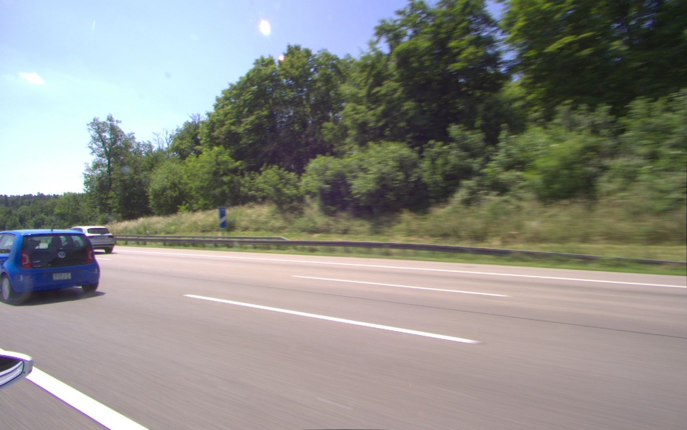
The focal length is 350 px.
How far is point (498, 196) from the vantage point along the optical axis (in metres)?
20.1

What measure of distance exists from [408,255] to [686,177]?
1256 cm

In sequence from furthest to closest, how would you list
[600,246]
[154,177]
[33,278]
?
[154,177], [600,246], [33,278]

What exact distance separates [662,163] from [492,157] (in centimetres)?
792

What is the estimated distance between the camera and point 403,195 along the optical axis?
917 inches

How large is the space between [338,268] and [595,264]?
1026 centimetres

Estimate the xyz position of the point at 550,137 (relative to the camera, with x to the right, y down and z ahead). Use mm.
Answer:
(13653, -5335, 23202)

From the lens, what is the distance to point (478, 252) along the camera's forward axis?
16265mm

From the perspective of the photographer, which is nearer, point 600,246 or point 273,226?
point 600,246

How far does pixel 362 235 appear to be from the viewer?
73.9ft

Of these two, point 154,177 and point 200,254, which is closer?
point 200,254

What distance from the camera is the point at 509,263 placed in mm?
15178

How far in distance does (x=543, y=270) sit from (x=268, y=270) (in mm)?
10219

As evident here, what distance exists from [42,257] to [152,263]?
8.84m

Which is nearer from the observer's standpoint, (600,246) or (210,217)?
(600,246)

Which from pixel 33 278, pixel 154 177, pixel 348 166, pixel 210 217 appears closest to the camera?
pixel 33 278

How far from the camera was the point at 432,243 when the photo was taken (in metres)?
19.6

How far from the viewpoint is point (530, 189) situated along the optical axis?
65.0 feet

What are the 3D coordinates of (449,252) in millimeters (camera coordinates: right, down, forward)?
(5110, 1423, 16928)

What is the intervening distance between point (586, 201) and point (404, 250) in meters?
9.05

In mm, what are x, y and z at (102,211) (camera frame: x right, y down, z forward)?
(-50781, -1916, 74046)

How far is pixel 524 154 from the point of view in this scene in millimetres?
20065

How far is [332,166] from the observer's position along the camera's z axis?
27012 millimetres
